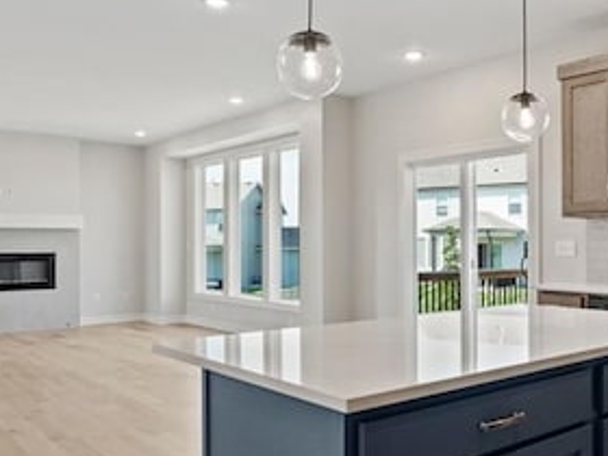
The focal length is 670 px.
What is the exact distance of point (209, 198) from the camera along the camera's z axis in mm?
9865

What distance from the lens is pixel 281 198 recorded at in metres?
8.24

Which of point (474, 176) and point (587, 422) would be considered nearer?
point (587, 422)

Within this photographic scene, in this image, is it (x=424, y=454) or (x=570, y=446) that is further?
(x=570, y=446)

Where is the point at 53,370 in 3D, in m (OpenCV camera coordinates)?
(-2.28, 1.32, 6.50)

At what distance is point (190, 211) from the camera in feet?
33.2

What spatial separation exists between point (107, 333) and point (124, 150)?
297cm

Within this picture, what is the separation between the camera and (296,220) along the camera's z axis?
801 centimetres

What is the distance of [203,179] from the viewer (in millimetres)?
9887

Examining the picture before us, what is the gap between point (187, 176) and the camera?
10.2m

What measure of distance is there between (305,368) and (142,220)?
30.8 feet

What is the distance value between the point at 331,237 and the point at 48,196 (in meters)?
4.76

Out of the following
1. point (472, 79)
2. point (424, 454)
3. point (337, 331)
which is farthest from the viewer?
point (472, 79)

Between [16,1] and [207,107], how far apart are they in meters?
3.32

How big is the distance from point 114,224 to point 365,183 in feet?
16.6

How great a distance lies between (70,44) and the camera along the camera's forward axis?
17.4 feet

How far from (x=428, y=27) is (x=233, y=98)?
9.71ft

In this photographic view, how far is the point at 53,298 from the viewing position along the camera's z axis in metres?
9.68

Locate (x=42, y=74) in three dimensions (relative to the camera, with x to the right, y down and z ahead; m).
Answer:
(-2.28, -1.35, 6.27)

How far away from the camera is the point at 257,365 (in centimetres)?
164

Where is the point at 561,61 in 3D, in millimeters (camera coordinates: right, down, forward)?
(1878, -1208, 4734)

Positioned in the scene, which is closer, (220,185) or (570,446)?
(570,446)

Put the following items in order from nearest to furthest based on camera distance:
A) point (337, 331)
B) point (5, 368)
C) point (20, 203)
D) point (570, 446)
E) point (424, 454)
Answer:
point (424, 454)
point (570, 446)
point (337, 331)
point (5, 368)
point (20, 203)
